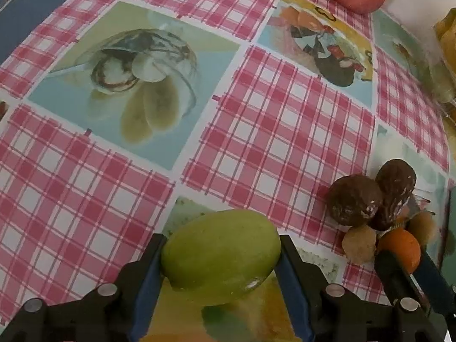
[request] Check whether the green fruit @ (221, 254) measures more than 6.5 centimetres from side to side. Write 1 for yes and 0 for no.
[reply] 0
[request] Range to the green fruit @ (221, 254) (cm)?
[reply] 9.1 centimetres
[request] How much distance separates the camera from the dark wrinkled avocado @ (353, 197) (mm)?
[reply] 139 millimetres
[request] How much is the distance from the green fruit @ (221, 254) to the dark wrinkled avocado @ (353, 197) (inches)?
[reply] 3.7 inches
